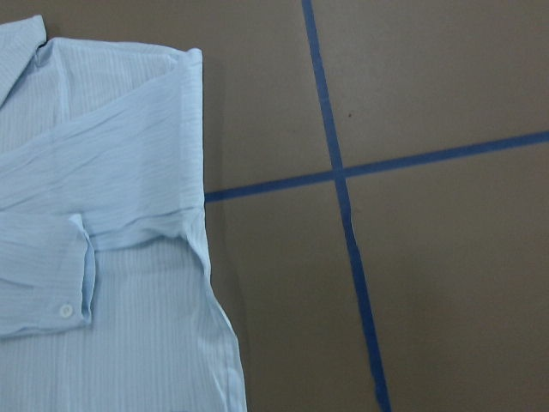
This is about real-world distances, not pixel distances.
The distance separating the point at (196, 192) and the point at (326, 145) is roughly 12.9 cm.
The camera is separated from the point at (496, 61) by 37.1 cm.
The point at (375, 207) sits 34.8 cm from the camera.
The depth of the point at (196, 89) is 40.4 cm.
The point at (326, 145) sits 37.1 cm from the camera.
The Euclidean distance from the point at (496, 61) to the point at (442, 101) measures 6.6 cm.
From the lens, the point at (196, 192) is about 36.6 cm away.
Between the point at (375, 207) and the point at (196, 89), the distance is 21.4 cm.
